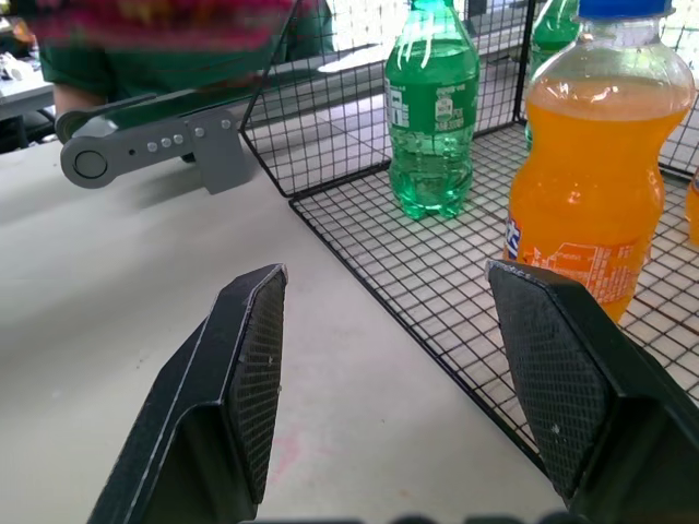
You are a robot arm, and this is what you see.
### Identify the one closer to the camera: the point at 72,388 or the point at 599,31. Return JSON.
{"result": "point at 599,31"}

### i need the depth for the point at 405,367
Report lengths in cm. Return JSON.
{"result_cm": 23.5}

### What depth does the camera see the point at 564,119 at in cm? Return JSON.
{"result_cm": 16.1}

### does the point at 197,341 sit closer to the lens than the point at 340,397 does
Return JSON.
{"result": true}

